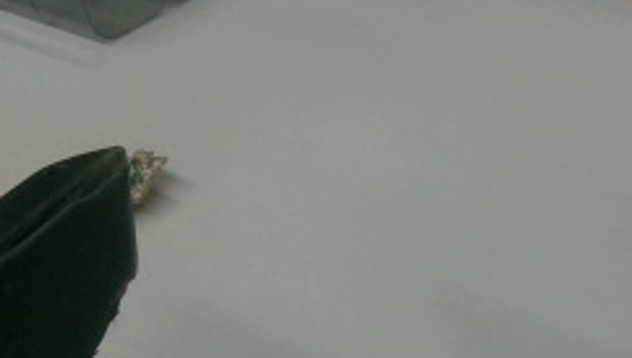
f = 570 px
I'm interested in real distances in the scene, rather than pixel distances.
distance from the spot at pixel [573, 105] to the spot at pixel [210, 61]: 20.4 centimeters
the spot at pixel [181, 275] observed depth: 21.9 centimeters
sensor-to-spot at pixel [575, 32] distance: 33.6 centimeters
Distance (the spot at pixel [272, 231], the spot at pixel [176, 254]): 3.8 centimeters
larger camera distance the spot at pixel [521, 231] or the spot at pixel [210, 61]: the spot at pixel [210, 61]
